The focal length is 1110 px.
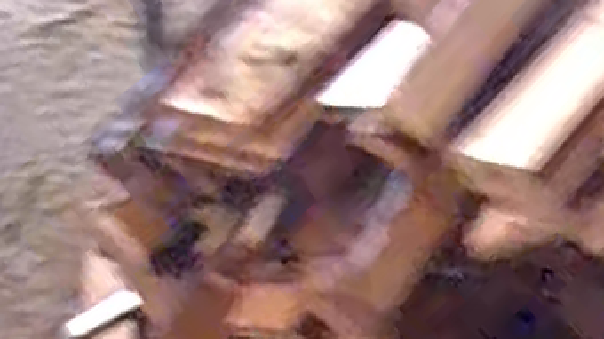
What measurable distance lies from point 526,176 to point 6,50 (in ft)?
6.41

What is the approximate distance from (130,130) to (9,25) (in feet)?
5.58

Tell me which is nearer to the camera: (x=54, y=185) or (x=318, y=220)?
(x=318, y=220)

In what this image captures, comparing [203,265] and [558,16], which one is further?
[203,265]

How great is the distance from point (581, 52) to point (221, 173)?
32.8 centimetres

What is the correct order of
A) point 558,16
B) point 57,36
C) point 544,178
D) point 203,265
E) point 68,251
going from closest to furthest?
point 544,178 < point 558,16 < point 203,265 < point 68,251 < point 57,36

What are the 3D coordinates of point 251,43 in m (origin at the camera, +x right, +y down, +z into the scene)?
(-0.045, -0.113, 0.996)

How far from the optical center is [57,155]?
2.19m

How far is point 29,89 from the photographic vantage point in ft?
7.74

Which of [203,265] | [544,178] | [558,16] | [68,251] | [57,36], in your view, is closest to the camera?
[544,178]

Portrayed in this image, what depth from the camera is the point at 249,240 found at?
911mm

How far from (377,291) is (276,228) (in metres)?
0.11

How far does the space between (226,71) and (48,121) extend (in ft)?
4.40

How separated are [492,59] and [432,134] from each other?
93 millimetres

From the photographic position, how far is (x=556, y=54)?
2.640ft

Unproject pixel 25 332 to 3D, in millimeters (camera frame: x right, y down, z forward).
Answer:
(-462, 273, 1857)

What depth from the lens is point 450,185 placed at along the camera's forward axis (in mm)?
776

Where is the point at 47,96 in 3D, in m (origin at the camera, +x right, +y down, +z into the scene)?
(-0.526, -0.150, 2.296)

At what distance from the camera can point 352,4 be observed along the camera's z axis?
1089mm

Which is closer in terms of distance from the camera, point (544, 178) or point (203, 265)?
point (544, 178)

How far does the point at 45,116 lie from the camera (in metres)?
2.24

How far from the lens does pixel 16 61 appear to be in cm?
248.3

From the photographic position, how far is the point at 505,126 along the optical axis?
75.7cm
